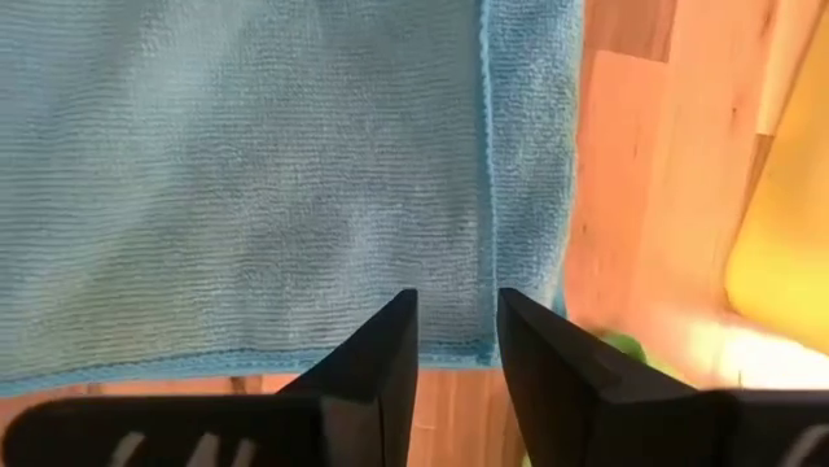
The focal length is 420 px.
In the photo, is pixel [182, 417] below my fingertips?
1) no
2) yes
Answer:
2
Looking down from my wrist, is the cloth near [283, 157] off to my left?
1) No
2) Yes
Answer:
2
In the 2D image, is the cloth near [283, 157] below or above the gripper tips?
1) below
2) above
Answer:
2
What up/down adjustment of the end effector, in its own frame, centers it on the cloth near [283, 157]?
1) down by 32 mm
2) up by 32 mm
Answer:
2
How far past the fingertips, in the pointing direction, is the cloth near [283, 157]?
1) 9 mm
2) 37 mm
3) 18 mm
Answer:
2
